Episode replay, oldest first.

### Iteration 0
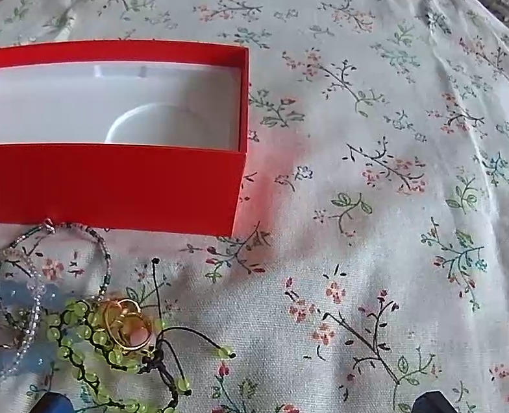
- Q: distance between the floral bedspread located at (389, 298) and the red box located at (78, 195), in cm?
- About 15.6 cm
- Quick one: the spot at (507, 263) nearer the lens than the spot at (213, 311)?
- No
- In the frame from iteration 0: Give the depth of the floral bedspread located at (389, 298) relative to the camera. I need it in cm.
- About 18.3 cm

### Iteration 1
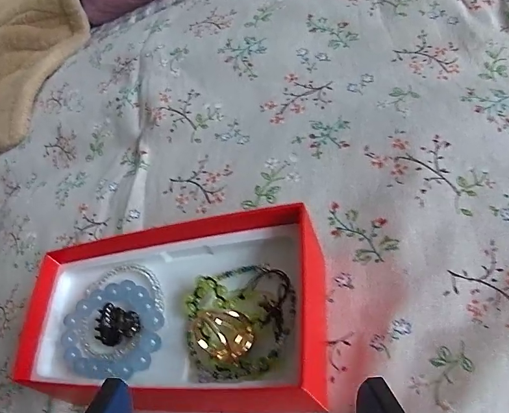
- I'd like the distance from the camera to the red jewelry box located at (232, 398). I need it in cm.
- About 15.9 cm
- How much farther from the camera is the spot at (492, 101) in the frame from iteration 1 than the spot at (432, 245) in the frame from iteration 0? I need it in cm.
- 3.9 cm
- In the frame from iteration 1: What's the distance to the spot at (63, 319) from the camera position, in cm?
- About 23.2 cm
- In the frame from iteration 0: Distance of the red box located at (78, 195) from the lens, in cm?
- About 17.4 cm
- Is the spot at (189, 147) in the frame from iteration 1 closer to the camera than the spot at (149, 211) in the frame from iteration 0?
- No
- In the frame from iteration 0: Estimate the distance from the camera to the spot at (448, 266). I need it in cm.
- About 20.0 cm
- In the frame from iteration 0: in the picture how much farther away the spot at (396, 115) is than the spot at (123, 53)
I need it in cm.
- About 6.3 cm
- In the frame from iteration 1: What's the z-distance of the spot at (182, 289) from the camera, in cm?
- About 21.5 cm
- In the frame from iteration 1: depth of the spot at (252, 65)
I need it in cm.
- About 34.4 cm
